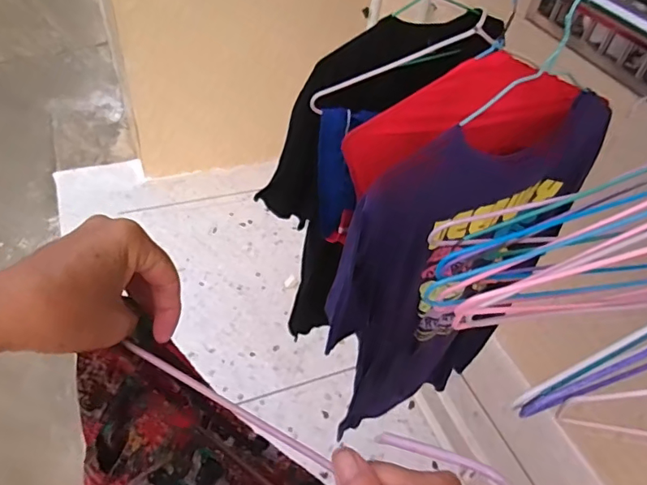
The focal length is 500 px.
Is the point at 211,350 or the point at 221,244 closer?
the point at 211,350

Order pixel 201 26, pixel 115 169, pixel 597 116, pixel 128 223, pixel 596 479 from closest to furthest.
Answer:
pixel 128 223 → pixel 597 116 → pixel 596 479 → pixel 201 26 → pixel 115 169

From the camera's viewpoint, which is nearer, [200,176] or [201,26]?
[201,26]

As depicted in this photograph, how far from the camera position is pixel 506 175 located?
0.644m

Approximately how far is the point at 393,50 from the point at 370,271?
0.297 m

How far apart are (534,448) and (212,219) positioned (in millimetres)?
1380

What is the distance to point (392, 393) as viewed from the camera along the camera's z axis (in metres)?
1.037

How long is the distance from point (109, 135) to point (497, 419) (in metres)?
2.024

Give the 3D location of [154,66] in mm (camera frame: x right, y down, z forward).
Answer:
(-596, -621, 1756)

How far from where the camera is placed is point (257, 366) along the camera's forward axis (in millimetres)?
1564

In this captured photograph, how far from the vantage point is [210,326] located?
1641mm

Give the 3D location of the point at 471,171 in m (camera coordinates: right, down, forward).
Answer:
(0.181, -0.087, 0.609)

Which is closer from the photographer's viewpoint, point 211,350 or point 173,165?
point 211,350

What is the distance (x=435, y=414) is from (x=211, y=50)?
142.6 cm

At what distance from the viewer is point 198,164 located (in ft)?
6.775

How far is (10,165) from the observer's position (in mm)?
2143

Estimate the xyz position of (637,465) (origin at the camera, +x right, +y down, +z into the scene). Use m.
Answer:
(0.818, 0.582, 1.293)

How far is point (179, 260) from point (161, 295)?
5.061ft

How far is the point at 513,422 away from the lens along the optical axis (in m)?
1.499

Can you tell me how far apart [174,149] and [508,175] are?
5.372 feet

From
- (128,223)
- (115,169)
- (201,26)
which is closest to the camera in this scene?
(128,223)

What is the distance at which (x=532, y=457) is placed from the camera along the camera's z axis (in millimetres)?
1451

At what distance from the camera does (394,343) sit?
2.701 ft
